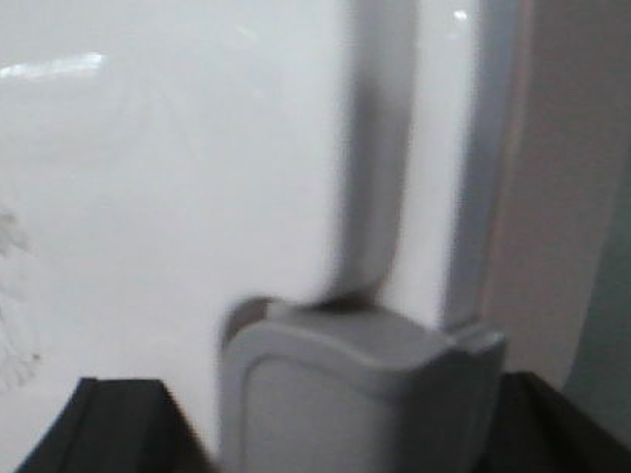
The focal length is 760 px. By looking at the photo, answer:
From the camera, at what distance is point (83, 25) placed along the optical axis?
0.101 m

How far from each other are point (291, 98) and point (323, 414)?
3.6 centimetres

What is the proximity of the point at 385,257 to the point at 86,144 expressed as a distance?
0.050m

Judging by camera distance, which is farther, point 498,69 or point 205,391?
point 205,391

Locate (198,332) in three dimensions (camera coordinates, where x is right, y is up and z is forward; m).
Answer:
(-0.016, -0.014, 0.107)

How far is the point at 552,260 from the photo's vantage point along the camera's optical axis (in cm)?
9.8

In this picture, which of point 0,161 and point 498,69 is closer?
point 498,69

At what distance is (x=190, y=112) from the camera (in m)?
0.094

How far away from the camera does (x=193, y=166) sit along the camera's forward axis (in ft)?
0.319

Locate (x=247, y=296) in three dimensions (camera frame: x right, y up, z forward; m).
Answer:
(-0.009, -0.008, 0.097)

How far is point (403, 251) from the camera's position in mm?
88

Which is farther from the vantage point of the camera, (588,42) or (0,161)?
(0,161)

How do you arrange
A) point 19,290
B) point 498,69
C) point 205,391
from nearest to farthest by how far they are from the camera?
point 498,69
point 205,391
point 19,290

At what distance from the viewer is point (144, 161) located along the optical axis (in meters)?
0.103

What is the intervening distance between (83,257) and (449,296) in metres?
0.064

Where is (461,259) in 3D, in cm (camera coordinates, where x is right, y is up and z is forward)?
(1.6, -0.3, 8.6)

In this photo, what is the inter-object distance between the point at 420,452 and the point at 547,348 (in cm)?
3.0

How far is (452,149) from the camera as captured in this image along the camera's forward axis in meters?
0.081

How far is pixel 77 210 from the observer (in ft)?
0.390

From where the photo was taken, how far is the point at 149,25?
92 mm

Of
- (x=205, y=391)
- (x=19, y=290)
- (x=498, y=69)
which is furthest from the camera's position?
(x=19, y=290)

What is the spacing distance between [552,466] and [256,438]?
3.6 cm
